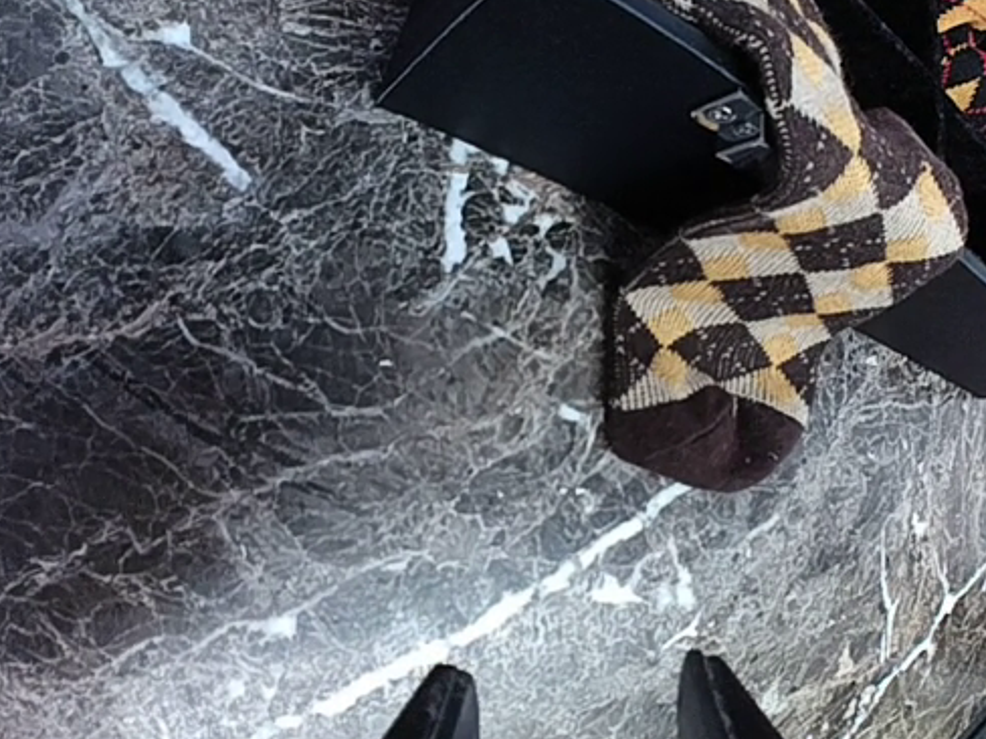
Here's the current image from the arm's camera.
For an arm entering from the right edge of the camera's view, which of the marble or the metal latch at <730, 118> is first in line?
the metal latch

If a reach ended at the marble instead of the sock at <726, 322>, which way must the arm go to fix it, right or left?
right

Which half of the frame is the worse place to drop a tool that must not touch the metal latch, right or left?
right

If the camera had to dodge the sock at <726, 322>, which way should it dodge, right or left?
left

Counting pixel rows from the top of the image, which of the sock at <726, 322> or the metal latch has the higher row index?
the sock

